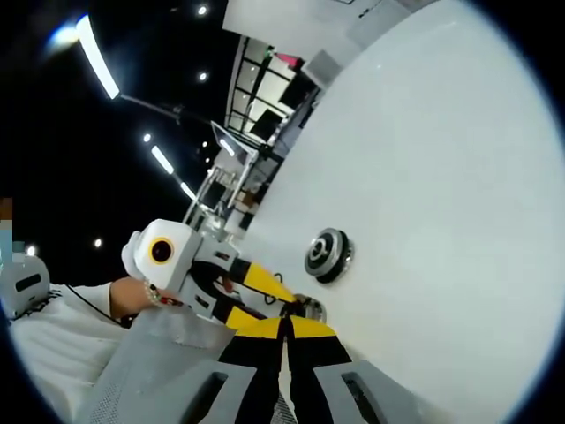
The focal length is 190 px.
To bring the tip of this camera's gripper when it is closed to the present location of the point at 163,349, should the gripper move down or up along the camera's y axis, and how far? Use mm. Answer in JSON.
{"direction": "down", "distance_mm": 142}

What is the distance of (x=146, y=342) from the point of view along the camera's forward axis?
198mm

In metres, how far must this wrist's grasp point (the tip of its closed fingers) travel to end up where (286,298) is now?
0.015

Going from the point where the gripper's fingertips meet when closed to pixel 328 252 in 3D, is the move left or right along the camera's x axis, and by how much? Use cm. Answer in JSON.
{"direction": "right", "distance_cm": 2.8}

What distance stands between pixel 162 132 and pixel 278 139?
2283 millimetres

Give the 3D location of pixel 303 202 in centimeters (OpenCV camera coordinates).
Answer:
(2.9, -3.4, 29.1)

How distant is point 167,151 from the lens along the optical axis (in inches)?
121.02

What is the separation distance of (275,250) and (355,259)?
17.7 centimetres

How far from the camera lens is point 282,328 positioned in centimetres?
8.6

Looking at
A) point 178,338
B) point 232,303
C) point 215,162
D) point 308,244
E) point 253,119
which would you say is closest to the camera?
point 232,303

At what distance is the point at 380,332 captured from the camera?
3.20 inches

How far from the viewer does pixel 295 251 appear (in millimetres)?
231

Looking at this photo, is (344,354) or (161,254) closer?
(344,354)

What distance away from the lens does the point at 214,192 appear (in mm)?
3642

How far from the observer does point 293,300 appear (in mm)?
139

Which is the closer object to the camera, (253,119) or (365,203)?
(365,203)

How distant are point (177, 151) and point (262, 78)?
238.3cm

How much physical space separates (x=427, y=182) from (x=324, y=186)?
158 millimetres

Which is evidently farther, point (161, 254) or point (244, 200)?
point (244, 200)

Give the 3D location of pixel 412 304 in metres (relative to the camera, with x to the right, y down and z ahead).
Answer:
(0.066, 0.041, 0.074)

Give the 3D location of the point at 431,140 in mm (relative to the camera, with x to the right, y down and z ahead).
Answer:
(117, -68, 103)

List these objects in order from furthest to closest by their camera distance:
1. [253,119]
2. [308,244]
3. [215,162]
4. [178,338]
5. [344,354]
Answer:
1. [215,162]
2. [253,119]
3. [178,338]
4. [308,244]
5. [344,354]

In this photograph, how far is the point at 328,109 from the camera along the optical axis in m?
0.488

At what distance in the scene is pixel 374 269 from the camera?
0.111m

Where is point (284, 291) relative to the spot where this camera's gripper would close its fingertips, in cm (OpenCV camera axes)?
(-0.4, -0.9, 1.7)

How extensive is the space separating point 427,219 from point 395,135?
10.9cm

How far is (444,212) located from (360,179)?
0.106 meters
